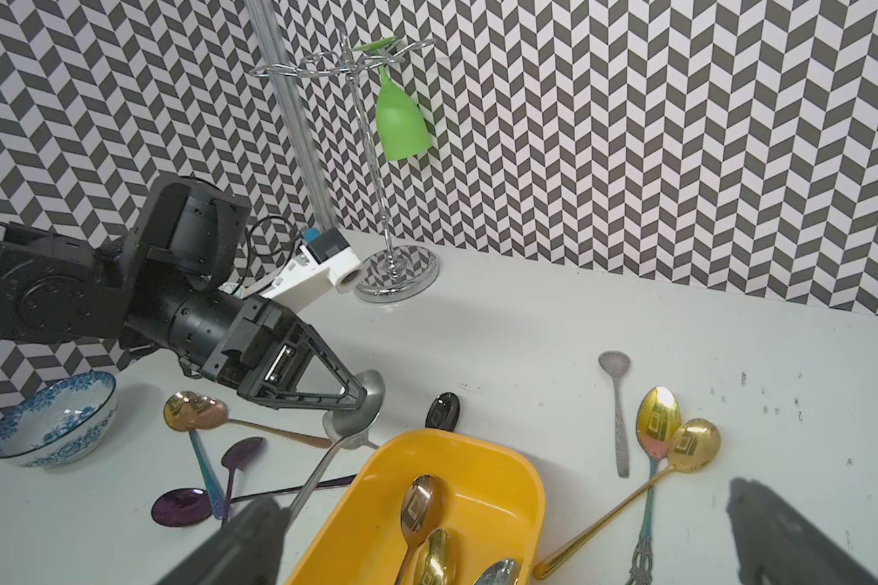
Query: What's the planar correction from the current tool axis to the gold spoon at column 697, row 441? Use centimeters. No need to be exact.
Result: 20 centimeters right / 25 centimeters down
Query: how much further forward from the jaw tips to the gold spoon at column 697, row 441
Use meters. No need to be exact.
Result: around 0.24 meters
